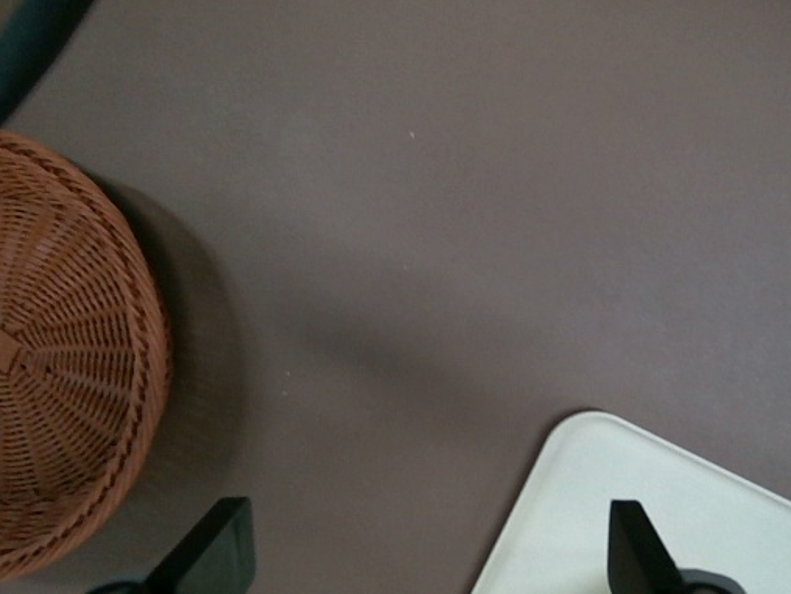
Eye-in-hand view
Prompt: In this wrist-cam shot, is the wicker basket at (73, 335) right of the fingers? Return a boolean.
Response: False

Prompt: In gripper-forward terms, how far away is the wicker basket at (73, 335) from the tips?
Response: It's 25.3 centimeters.

